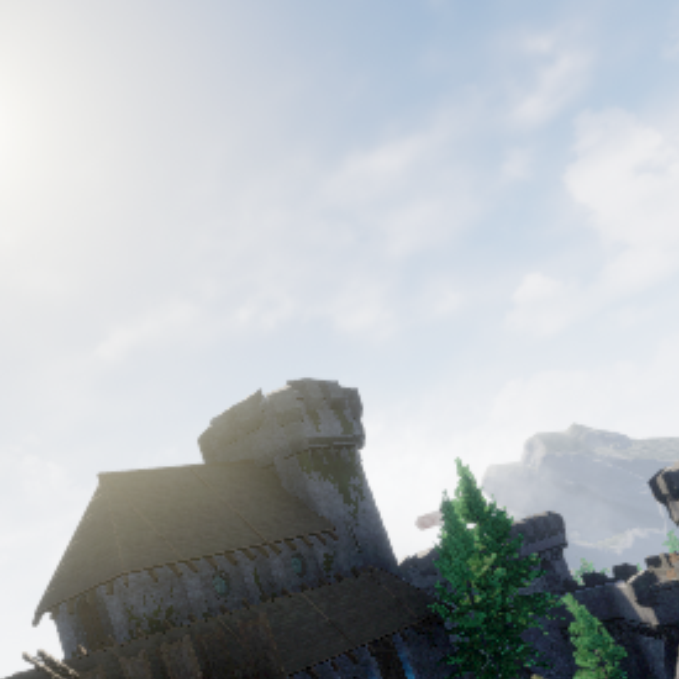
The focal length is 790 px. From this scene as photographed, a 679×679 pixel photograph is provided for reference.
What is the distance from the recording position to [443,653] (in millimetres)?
41043

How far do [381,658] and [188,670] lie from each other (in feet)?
65.1

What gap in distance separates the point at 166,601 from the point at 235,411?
1584 cm

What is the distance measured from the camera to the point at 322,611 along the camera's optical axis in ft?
119

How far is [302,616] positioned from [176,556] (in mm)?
6637

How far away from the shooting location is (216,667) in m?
22.6

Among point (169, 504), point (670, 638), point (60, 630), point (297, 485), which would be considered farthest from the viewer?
point (670, 638)

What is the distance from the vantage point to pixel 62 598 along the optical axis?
107 feet

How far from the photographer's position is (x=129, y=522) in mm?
33829

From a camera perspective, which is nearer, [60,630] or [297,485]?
[60,630]

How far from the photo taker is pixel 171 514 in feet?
119

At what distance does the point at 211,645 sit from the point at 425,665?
19.9 m

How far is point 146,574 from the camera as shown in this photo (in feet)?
104

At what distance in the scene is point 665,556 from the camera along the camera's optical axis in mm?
63056

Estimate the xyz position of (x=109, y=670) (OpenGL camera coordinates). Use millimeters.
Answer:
(-8190, -11985, -25797)

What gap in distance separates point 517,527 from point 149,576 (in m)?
44.2

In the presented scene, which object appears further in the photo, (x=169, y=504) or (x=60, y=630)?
(x=169, y=504)

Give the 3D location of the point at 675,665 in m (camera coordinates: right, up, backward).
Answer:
(20.98, -21.37, -52.23)

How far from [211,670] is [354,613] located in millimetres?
15737

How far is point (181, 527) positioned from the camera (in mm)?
35618

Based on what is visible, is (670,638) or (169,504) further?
(670,638)

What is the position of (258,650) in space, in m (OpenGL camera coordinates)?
(-2.34, -9.18, -21.78)

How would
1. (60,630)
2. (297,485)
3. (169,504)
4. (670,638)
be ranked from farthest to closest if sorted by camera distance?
(670,638) > (297,485) > (169,504) > (60,630)
